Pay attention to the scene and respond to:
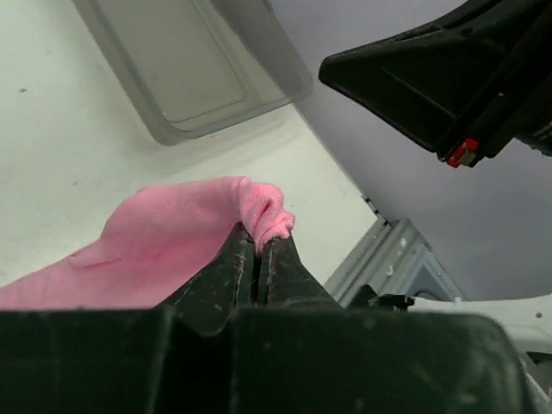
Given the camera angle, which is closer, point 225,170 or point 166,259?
point 166,259

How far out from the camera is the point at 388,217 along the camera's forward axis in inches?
35.74

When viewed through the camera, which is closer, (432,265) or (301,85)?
(301,85)

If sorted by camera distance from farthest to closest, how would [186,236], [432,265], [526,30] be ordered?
[432,265] → [526,30] → [186,236]

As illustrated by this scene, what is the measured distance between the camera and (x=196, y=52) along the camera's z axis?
0.754m

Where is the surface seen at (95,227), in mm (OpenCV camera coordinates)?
(-227, 25, 567)

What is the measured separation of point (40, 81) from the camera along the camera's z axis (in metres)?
0.591

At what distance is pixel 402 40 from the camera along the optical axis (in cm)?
23.7

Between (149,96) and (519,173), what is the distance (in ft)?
1.904

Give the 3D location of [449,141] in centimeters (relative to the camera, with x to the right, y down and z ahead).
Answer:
(9.7, -3.7, 24.6)

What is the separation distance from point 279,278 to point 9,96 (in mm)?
596

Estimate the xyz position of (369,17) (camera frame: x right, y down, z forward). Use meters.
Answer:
(0.152, -0.306, 0.707)

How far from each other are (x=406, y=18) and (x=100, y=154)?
0.497 metres

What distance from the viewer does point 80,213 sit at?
0.564m

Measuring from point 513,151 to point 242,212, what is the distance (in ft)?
2.245

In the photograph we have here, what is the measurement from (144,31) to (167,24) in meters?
0.049

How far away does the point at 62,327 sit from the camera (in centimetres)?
3.5

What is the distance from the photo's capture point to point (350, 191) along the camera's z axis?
84.4 centimetres

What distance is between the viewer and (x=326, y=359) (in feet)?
0.108

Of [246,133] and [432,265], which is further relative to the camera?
[432,265]

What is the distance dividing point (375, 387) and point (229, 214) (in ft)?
0.411

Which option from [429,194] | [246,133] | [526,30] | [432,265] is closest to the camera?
[526,30]

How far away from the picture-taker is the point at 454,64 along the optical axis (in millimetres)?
226
